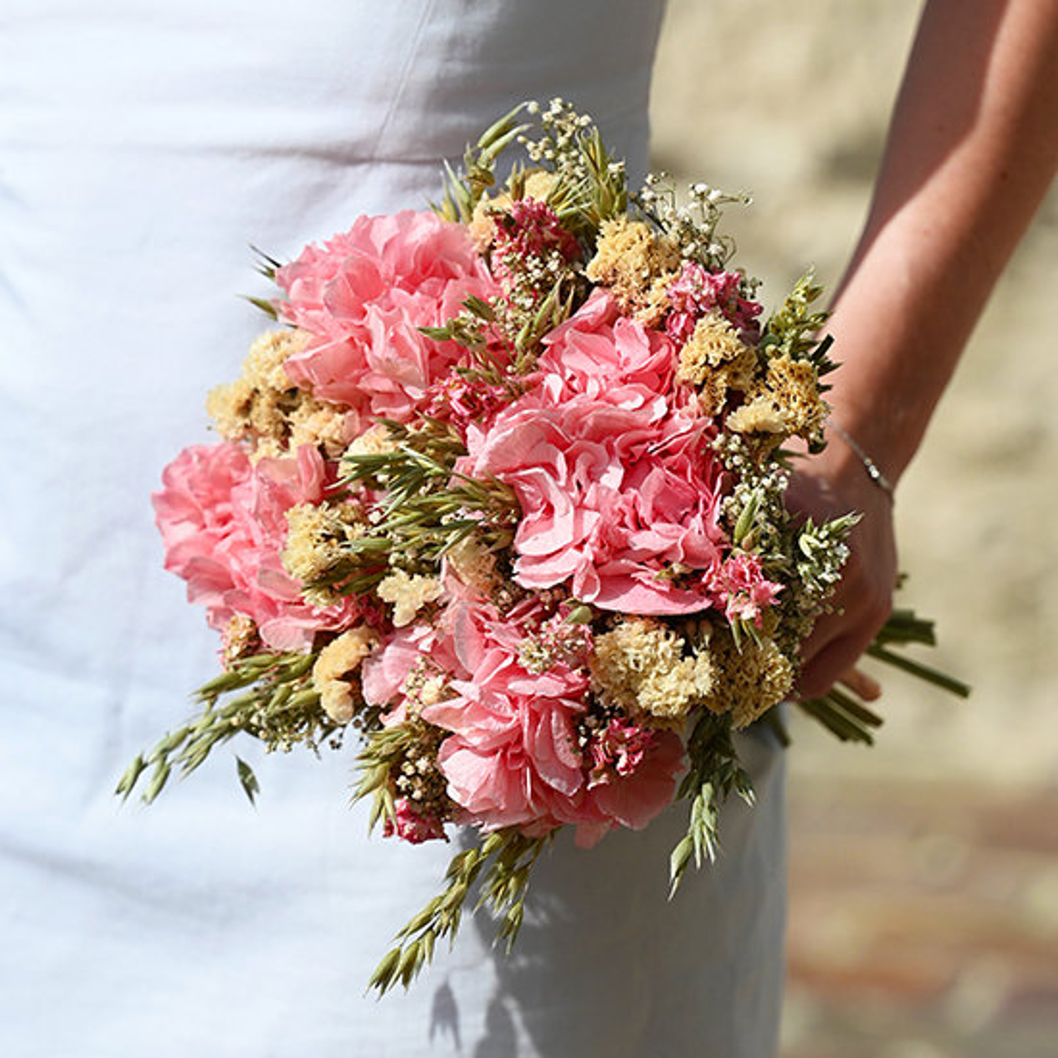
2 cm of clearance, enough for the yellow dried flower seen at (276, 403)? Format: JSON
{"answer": false}

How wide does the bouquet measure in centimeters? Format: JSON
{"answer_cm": 25.5}

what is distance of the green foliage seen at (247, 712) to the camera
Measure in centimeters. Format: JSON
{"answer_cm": 67.7}

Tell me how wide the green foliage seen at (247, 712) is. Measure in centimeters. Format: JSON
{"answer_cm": 4.3}

